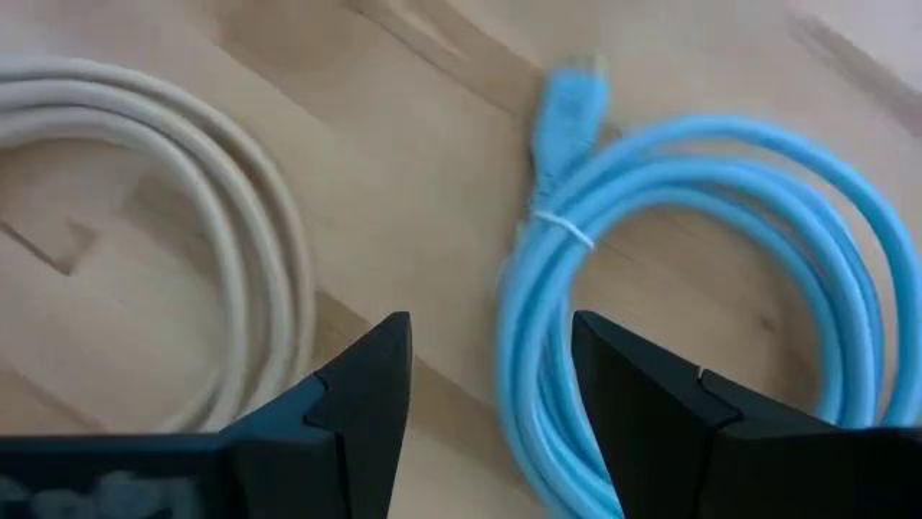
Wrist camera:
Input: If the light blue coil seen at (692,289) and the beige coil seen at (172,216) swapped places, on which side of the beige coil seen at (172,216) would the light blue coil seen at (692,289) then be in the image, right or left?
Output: left
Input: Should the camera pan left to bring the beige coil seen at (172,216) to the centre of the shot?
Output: yes
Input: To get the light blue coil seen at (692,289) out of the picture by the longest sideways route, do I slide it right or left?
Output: left
